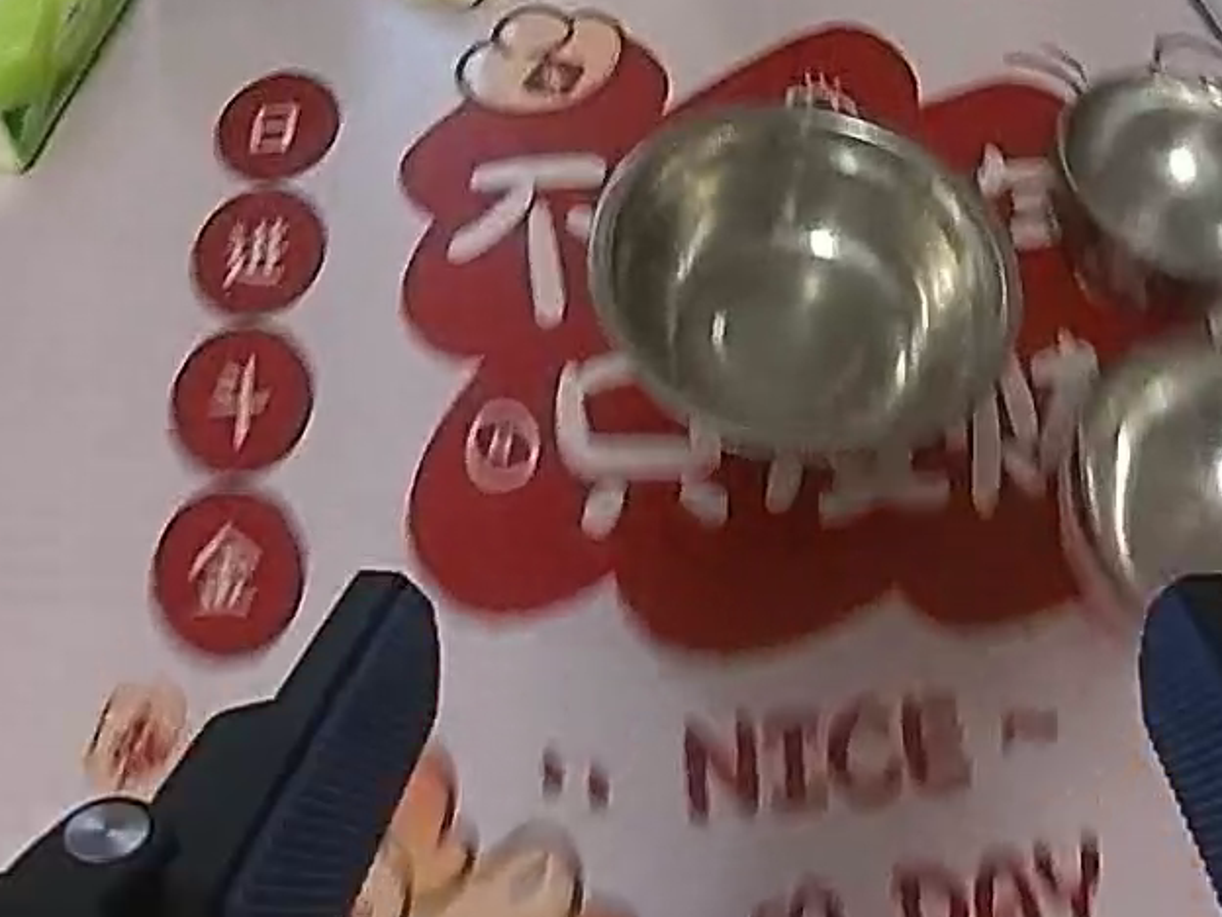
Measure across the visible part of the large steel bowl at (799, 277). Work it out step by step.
Physical size: about 13.3 cm
Edges: (803, 106), (803, 457)
Size in pixels = 457 - 106 = 351 px
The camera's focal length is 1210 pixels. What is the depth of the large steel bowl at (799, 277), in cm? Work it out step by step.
Depth = focal length * physical size / size in pixels = 1210 * 13.3 / 351 = 45.8 cm
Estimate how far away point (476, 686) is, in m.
0.359
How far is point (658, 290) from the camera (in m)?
0.432
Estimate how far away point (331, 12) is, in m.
0.526
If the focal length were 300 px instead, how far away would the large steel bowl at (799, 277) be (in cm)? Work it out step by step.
Depth = focal length * physical size / size in pixels = 300 * 13.3 / 351 = 11.4 cm
